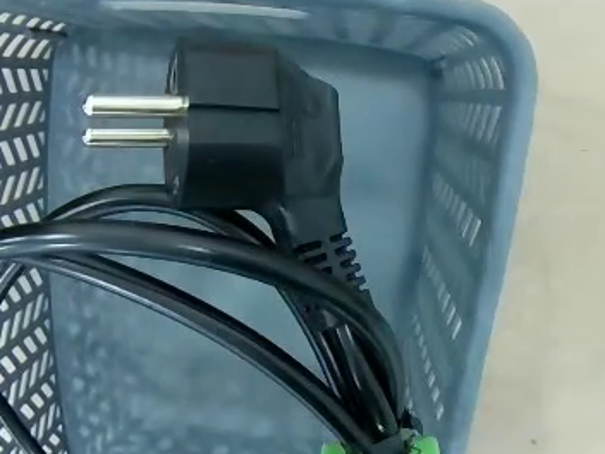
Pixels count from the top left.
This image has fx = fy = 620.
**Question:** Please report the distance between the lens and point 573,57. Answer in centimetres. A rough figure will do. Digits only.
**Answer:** 28

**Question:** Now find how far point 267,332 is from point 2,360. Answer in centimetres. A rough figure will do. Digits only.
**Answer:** 14

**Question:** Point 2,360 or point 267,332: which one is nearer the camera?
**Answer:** point 2,360

